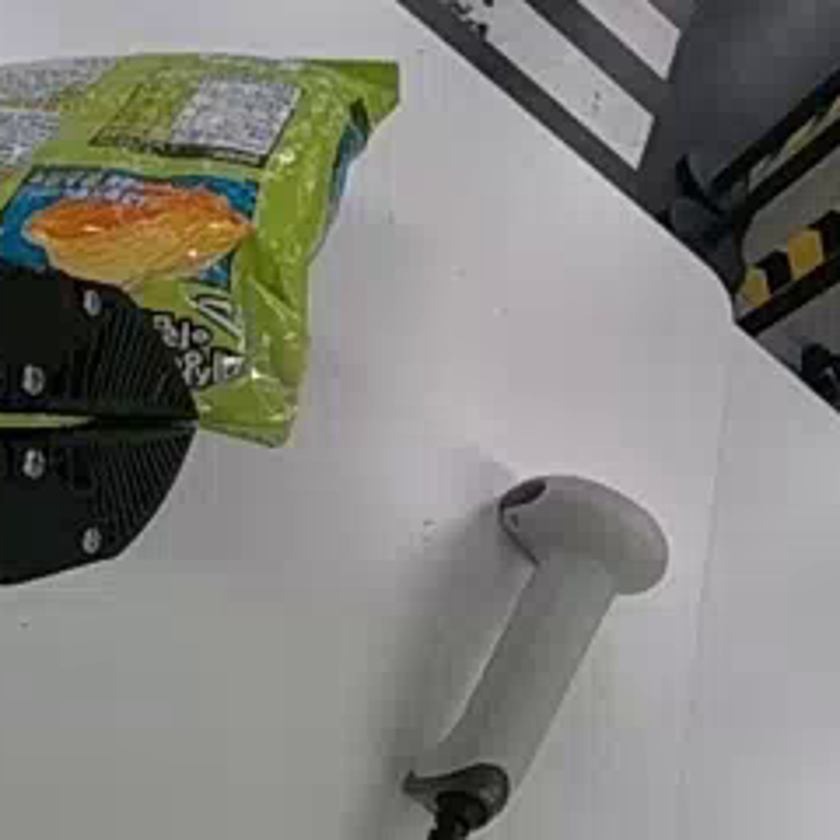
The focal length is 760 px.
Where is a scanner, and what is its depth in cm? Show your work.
Position in the image: (540, 628)
Edge pixels: (407, 794), (614, 490)
Apparent size = sqrt((614 - 407)^2 + (794 - 490)^2) = 368 px
Actual size ≈ 14.7 cm
Depth = focal length * actual size / apparent size = 760 * 14.7 / 368 = 30.4 cm
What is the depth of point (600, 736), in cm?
36.0
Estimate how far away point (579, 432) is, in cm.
45.1
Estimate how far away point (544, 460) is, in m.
0.425
